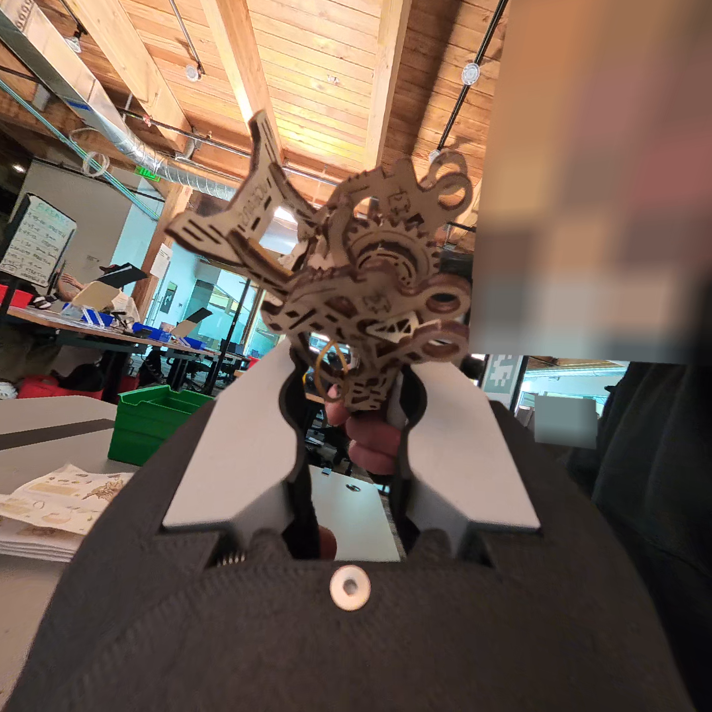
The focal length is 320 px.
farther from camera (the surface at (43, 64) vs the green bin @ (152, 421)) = the surface at (43, 64)
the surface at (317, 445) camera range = 3.79 m
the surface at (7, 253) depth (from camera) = 1.24 m
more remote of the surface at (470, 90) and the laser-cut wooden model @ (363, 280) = the surface at (470, 90)
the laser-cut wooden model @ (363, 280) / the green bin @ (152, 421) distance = 0.53 m
